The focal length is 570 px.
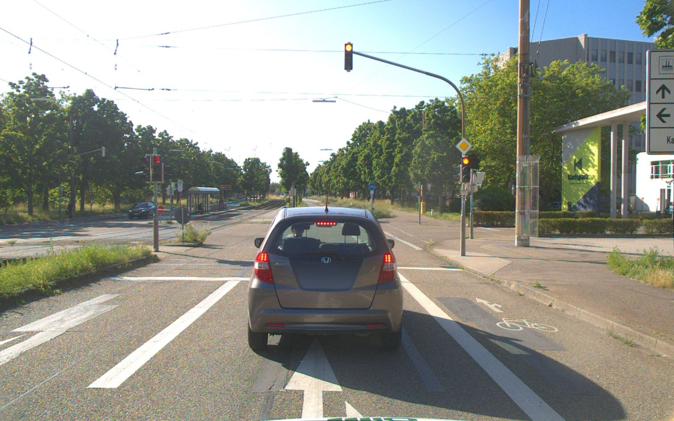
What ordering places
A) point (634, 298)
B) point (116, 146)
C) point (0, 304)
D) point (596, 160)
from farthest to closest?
point (116, 146), point (596, 160), point (634, 298), point (0, 304)

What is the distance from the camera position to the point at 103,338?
6611 mm

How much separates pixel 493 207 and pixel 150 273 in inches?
1591

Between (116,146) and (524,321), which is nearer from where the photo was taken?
(524,321)

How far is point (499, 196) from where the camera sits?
52.0 metres

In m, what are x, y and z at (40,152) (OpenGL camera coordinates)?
(-28.35, 4.93, -53.20)

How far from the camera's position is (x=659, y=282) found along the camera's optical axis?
1149cm

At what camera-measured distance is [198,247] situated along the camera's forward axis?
69.4ft

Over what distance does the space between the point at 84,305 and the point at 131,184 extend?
73524 mm

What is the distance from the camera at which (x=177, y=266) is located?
1475 cm

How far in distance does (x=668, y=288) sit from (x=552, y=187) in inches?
2193

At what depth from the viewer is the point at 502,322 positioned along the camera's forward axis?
783cm

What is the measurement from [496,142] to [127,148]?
49633 millimetres

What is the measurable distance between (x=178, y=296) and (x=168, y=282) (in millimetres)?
1776

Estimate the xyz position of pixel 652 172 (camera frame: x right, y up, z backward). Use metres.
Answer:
(43.06, 4.64, -78.79)

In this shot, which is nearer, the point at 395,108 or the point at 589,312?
the point at 589,312

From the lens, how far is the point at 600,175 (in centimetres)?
4867

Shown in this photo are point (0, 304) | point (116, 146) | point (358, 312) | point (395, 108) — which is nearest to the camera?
point (358, 312)

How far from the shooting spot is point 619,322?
7.54 meters

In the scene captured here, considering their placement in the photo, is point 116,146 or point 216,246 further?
point 116,146

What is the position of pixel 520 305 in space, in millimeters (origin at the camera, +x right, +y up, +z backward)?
(2952, -1562, -9430)

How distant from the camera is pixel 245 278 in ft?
40.1

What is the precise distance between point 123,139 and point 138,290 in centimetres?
7428
